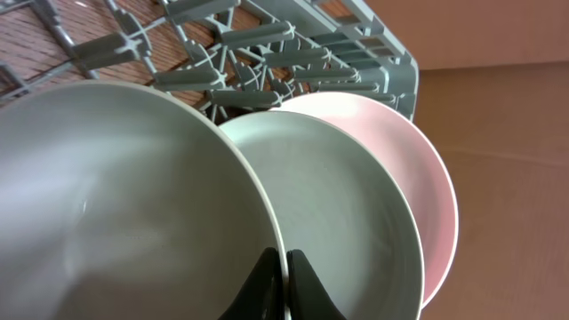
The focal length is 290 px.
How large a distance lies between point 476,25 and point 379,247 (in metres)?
0.449

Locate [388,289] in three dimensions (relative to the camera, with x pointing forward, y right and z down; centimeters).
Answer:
(16.7, 6.2, 7.6)

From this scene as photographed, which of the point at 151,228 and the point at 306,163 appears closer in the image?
the point at 151,228

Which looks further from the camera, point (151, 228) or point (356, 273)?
point (356, 273)

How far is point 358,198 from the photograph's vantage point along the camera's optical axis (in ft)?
0.578

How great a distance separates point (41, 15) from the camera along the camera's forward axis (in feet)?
0.547

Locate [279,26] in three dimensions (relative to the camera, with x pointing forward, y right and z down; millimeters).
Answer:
(210, -2, -96)

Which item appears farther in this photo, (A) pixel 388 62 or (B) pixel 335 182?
(A) pixel 388 62

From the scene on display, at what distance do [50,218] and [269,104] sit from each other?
0.474 feet

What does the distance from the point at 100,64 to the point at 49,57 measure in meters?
0.042

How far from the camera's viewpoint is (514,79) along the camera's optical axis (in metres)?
0.565

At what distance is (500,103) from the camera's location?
0.575 meters

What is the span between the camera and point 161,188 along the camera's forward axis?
136 millimetres

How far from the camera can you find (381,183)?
165mm

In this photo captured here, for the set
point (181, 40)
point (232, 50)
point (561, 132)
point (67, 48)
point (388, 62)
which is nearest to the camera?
point (67, 48)

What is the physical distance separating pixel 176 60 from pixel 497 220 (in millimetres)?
634

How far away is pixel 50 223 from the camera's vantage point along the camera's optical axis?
0.123 m

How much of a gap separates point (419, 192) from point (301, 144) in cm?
9.1

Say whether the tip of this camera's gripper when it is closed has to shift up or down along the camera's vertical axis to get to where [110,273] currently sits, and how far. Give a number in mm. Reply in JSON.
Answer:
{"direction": "down", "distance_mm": 19}

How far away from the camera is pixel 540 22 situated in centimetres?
41.6

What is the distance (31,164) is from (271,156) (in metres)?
0.129

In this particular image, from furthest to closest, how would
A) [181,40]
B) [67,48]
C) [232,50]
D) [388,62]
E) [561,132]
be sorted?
[561,132]
[388,62]
[232,50]
[181,40]
[67,48]

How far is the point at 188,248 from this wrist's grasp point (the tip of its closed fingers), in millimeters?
64

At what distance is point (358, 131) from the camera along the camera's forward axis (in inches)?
8.95

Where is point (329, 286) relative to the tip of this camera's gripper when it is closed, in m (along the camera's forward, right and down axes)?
(0.091, 0.031, 0.048)

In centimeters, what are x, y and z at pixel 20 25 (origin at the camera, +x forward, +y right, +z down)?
(16.5, -15.1, -7.7)

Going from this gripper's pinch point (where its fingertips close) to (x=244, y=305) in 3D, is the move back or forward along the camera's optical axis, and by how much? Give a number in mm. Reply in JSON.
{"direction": "back", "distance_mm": 36}
